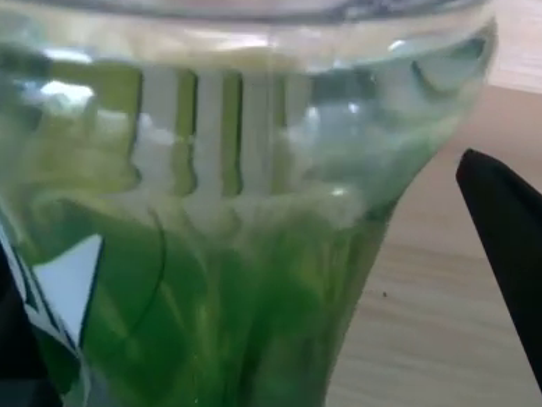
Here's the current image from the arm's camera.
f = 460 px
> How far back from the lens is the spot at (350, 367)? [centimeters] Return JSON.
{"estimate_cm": 19.0}
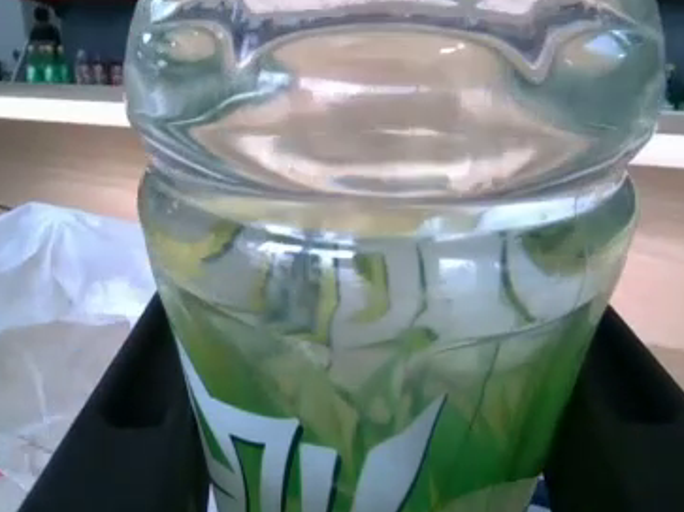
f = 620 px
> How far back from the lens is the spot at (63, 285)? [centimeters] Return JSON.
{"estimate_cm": 42.8}
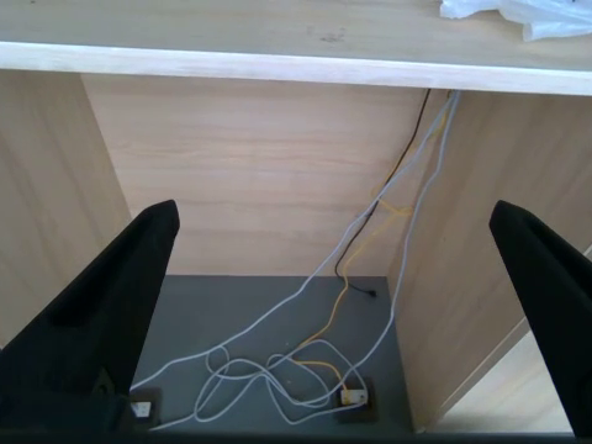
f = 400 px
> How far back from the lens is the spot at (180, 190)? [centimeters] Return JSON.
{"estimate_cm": 100.5}
